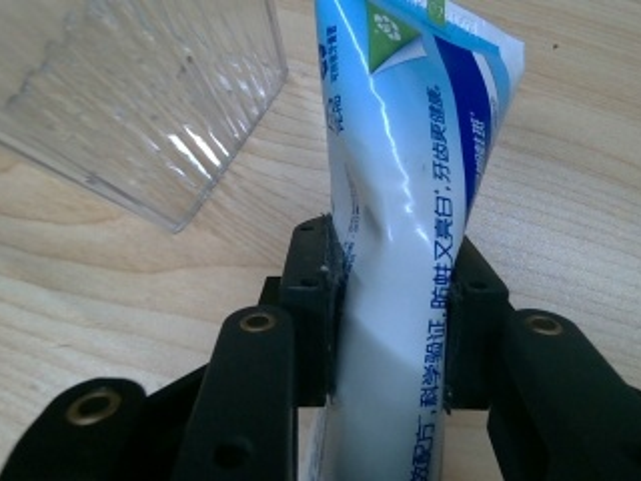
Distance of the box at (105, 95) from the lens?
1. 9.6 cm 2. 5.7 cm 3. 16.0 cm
1
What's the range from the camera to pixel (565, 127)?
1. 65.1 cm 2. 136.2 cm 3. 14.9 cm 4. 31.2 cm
3
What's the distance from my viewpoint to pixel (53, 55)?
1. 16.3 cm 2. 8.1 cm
2
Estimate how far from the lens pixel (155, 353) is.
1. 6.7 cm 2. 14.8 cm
2
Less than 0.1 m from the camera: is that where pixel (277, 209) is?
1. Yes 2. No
2
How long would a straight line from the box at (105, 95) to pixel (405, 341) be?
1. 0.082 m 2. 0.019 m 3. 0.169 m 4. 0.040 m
1
